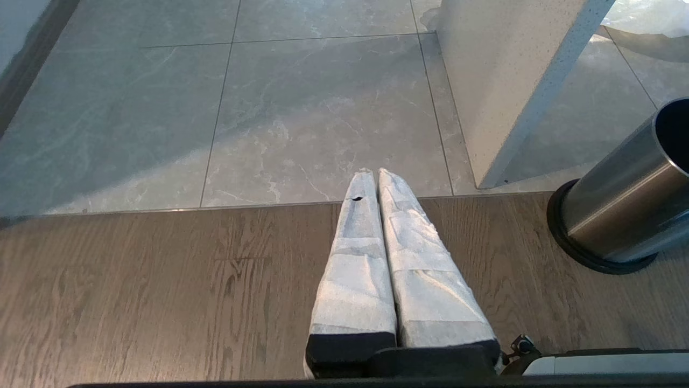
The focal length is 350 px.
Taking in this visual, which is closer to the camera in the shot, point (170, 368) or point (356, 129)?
point (170, 368)

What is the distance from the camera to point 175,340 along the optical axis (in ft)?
2.285

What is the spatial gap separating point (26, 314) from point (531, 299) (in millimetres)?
1047

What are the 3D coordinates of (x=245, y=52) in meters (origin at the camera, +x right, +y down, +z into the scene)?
(-0.319, -0.469, 1.115)

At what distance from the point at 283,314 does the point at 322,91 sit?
0.628 meters

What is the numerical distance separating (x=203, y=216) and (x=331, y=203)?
303 mm

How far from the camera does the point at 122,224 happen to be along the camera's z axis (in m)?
0.817

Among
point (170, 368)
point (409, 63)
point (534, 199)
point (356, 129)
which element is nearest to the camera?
point (170, 368)

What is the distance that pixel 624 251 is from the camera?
67.7cm

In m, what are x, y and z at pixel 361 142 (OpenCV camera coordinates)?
(0.043, -0.149, 0.924)

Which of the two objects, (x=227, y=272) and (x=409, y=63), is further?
(x=409, y=63)

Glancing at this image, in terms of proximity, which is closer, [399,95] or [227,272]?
[227,272]

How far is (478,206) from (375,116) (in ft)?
1.195

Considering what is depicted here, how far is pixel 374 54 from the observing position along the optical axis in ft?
3.592

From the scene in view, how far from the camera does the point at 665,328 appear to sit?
0.686m

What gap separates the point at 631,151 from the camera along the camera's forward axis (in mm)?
577

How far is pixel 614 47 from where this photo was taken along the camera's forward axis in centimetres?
109.2

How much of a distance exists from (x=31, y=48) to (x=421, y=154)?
1.226m

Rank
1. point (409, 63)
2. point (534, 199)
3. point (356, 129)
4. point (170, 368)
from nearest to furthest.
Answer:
point (170, 368)
point (534, 199)
point (356, 129)
point (409, 63)

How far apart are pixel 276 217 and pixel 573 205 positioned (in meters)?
0.647

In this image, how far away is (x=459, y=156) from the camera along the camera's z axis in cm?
89.8

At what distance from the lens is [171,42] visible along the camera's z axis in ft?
3.773

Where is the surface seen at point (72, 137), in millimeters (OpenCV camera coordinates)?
(-745, -169, 953)
